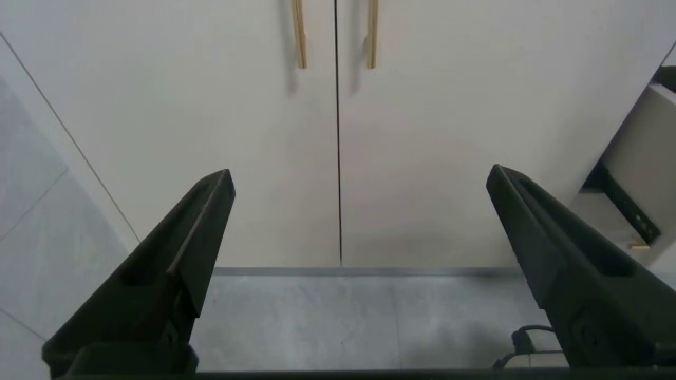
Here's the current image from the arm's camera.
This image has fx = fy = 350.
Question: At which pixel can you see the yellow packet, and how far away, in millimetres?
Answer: not in this picture

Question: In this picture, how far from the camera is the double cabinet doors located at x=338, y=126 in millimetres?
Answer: approx. 458 mm

